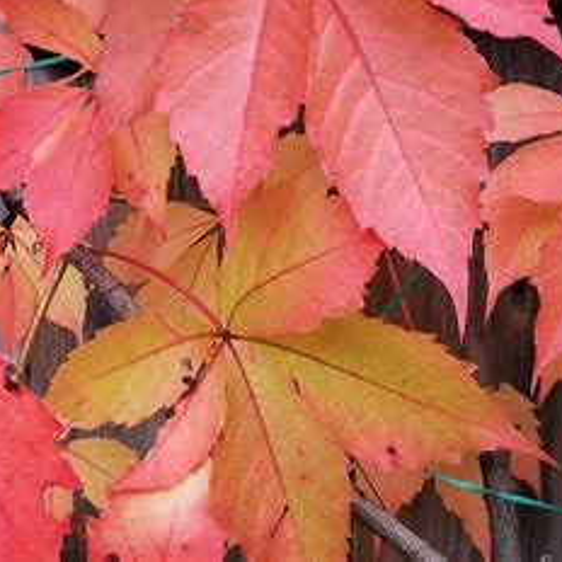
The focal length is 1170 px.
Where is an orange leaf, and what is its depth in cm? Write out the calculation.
Location: (393, 396)
Edges: (257, 340), (543, 456)
Size in pixels = sqrt((543 - 257)^2 + (456 - 340)^2) = 309 px
True size: about 11.3 cm
Depth = focal length * true size / size in pixels = 1170 * 11.3 / 309 = 42.8 cm
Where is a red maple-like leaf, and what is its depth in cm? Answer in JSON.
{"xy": [400, 119], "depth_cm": 38.4}
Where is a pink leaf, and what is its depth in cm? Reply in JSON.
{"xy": [236, 78], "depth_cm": 38.2}
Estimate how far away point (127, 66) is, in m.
0.396
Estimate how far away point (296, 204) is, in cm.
43.6
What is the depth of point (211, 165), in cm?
37.1
